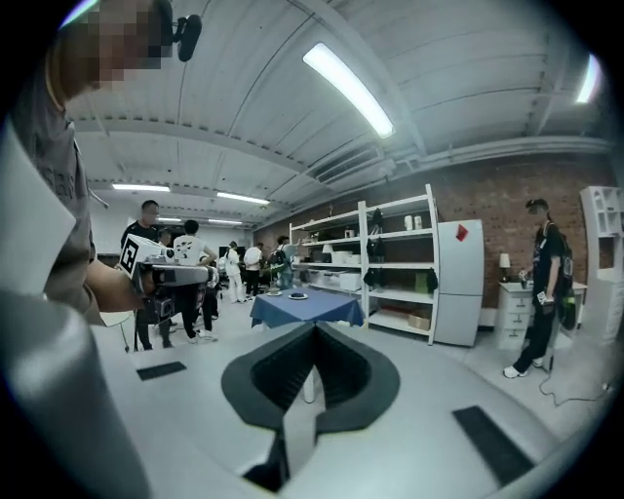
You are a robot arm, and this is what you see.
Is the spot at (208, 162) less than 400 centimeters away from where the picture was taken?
yes
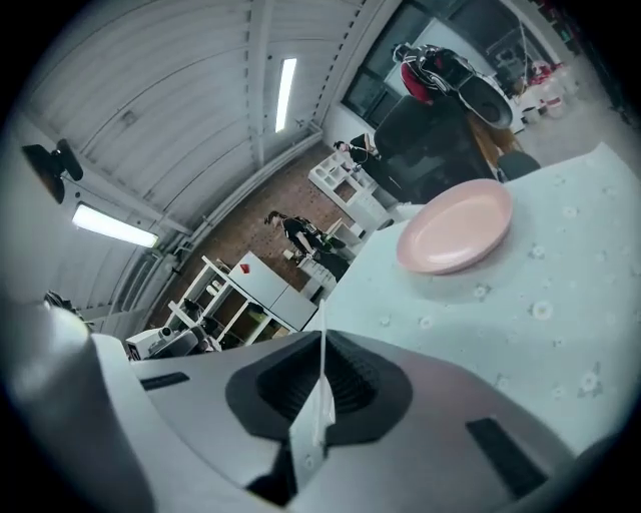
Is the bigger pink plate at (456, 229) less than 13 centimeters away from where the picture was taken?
no
